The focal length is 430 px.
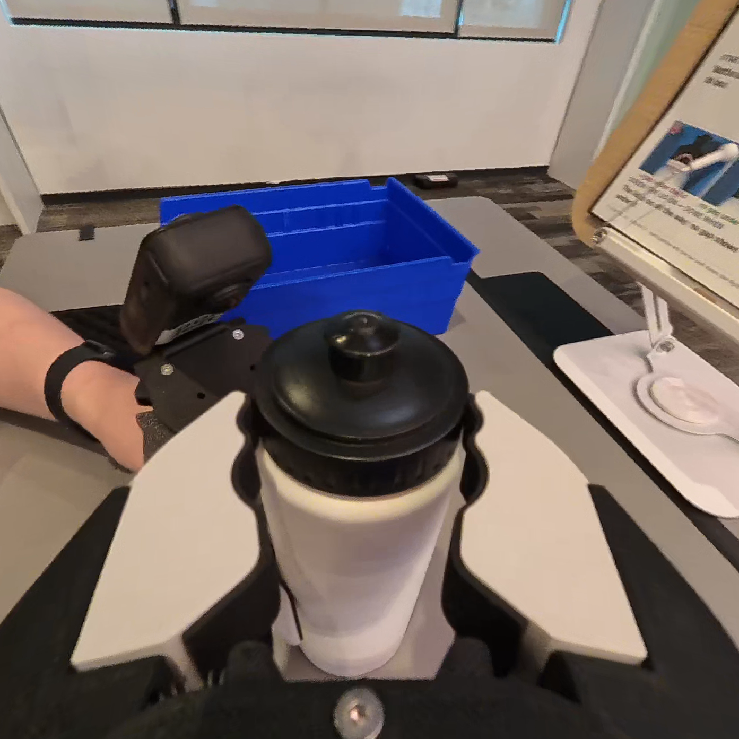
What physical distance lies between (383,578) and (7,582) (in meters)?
0.279

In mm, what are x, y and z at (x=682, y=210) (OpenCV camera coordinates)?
(236, -117, 341)

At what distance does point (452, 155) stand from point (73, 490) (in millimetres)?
3303

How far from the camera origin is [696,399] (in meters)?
0.420

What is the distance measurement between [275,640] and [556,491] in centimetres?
23.6

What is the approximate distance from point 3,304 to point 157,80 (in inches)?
102.79

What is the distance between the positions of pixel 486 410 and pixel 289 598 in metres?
0.124

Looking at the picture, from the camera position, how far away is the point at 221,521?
0.257 ft

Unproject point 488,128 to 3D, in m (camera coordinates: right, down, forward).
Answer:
(0.808, -1.597, 3.111)

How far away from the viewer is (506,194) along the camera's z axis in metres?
3.087

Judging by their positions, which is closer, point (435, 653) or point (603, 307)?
point (435, 653)

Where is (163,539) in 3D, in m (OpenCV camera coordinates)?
(-0.037, 0.031, 0.074)

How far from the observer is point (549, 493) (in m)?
0.087

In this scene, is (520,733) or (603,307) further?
(603,307)

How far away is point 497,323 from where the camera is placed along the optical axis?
1.723ft

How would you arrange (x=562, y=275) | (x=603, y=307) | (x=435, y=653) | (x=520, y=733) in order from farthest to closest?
(x=562, y=275)
(x=603, y=307)
(x=435, y=653)
(x=520, y=733)

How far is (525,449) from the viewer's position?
0.101 meters

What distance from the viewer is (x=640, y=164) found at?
14.92 inches

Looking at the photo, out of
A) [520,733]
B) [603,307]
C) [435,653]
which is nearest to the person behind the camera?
[520,733]

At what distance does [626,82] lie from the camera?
2806mm

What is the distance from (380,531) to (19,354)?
319 mm

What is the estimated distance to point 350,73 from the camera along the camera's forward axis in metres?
2.661

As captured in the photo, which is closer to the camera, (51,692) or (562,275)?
(51,692)
